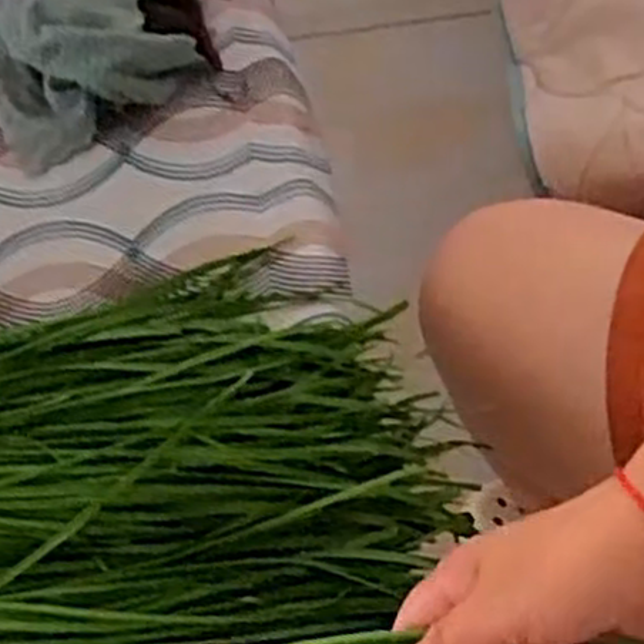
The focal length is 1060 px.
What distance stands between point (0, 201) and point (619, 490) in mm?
375

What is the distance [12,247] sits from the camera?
574 mm

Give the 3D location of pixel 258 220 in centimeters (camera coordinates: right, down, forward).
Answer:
(-3.4, -5.3, 57.0)

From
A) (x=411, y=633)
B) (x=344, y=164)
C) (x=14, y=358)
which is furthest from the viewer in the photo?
(x=344, y=164)

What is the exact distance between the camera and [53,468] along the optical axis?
1.534ft

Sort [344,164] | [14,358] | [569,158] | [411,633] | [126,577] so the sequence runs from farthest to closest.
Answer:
[344,164] → [569,158] → [14,358] → [126,577] → [411,633]

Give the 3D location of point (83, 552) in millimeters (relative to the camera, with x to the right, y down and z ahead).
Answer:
(-106, 102, 463)

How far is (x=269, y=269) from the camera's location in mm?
547

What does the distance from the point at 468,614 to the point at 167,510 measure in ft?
0.497

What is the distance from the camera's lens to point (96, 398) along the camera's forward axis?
493 millimetres

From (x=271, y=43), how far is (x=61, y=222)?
0.160 meters

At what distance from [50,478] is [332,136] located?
0.645 meters

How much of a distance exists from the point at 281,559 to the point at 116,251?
0.649 feet

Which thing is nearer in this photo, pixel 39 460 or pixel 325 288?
pixel 39 460

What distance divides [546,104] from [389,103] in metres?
0.346

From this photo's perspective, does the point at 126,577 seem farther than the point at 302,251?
No

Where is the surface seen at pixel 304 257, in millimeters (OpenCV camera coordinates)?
(-9, -33, 553)

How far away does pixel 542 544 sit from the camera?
37.0 centimetres

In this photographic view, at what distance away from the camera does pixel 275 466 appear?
1.563 ft

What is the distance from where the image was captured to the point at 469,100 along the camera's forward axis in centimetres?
103.1

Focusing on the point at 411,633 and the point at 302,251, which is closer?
the point at 411,633

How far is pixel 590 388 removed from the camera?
1.686 feet

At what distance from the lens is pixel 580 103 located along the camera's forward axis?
27.44 inches
